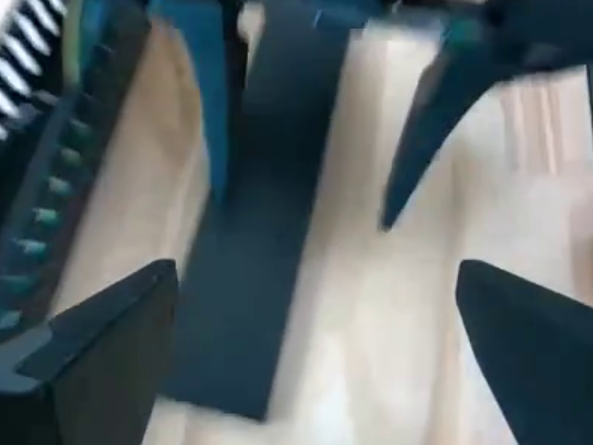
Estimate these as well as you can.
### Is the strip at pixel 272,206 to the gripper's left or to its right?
left

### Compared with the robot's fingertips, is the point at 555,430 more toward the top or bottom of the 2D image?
bottom

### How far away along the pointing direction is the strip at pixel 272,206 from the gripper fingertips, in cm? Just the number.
13.5

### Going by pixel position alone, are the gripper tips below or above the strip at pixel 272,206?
below

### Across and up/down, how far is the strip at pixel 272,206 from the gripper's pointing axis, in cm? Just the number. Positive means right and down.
[-1.2, 3.5]

